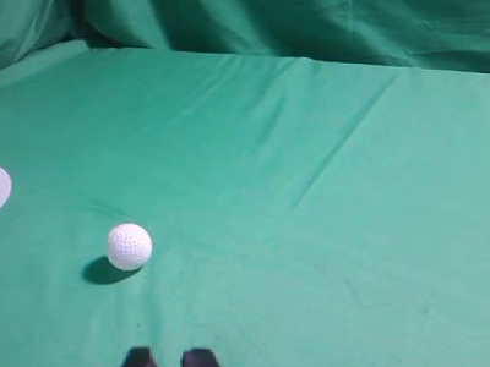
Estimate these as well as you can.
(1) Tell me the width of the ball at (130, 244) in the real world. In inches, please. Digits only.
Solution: 1.5
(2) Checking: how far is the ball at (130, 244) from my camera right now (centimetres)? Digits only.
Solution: 50.0
